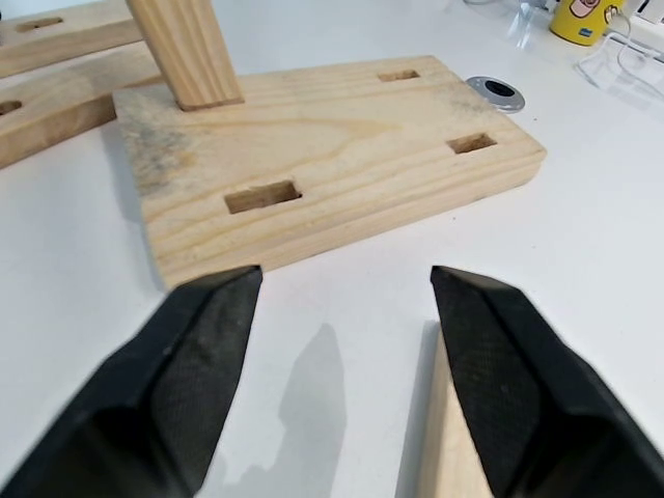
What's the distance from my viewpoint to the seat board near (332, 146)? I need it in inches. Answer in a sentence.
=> Its depth is about 7.0in.
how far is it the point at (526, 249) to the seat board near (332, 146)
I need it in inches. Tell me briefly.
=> About 5.1in.
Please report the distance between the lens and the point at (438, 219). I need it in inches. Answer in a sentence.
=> That's 7.5in.
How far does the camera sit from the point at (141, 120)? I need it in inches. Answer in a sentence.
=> I'd estimate 6.7in.
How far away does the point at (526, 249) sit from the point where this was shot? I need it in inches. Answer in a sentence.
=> It's roughly 7.4in from the lens.
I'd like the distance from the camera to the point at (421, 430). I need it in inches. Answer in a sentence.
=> The depth is 4.9in.
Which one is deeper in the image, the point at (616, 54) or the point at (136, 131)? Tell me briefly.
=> The point at (616, 54), by depth.
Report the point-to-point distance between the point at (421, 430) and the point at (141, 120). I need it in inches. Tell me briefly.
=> Somewhere around 8.1in.
